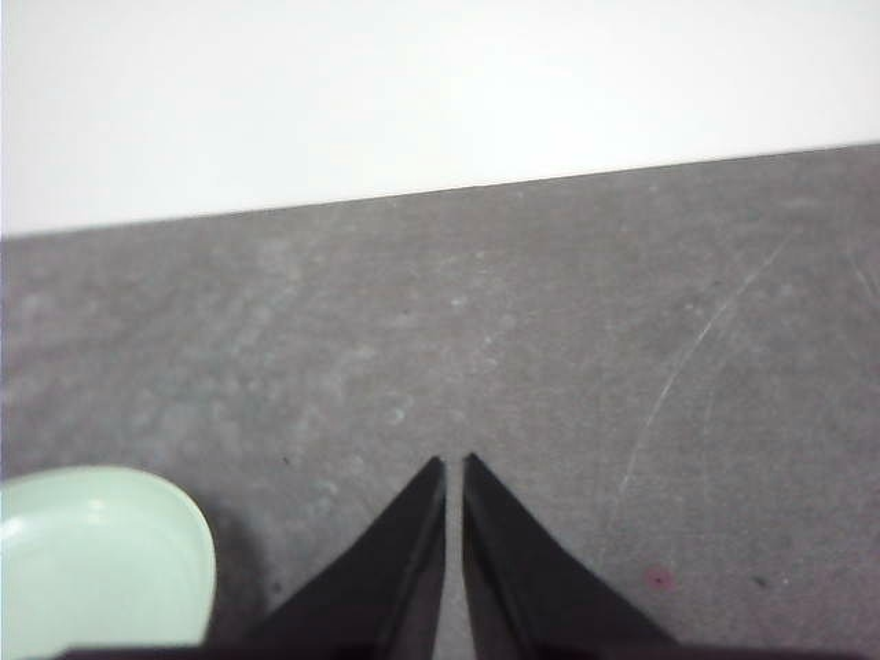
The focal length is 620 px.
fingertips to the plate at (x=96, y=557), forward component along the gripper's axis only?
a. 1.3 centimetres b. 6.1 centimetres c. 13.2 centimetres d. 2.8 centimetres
c
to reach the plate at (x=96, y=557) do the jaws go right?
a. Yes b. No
b
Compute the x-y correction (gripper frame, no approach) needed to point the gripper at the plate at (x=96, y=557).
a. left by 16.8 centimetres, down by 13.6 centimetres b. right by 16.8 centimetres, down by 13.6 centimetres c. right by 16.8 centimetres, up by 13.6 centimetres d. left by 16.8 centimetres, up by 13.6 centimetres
a
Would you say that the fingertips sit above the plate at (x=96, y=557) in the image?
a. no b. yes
b
